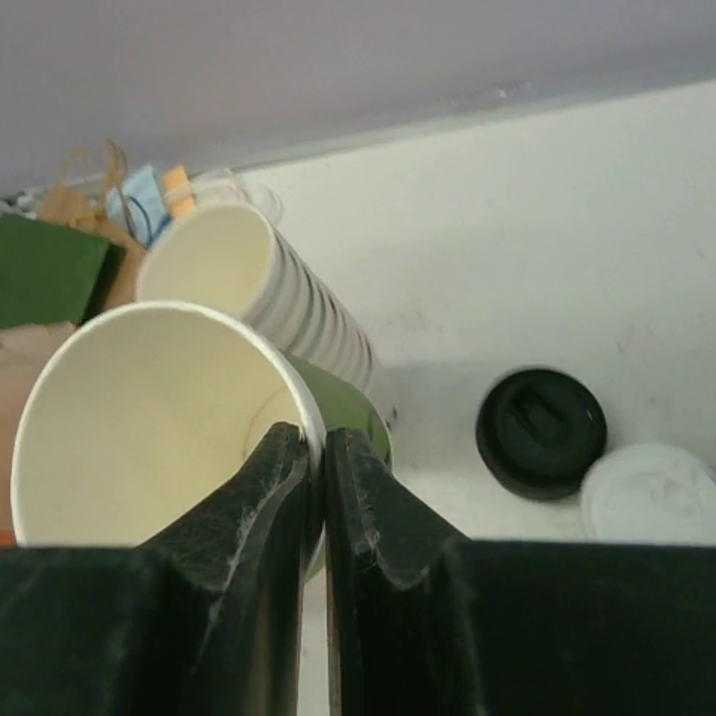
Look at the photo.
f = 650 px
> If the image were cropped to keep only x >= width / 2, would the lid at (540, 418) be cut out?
No.
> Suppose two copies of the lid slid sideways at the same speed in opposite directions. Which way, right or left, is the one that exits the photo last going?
Left.
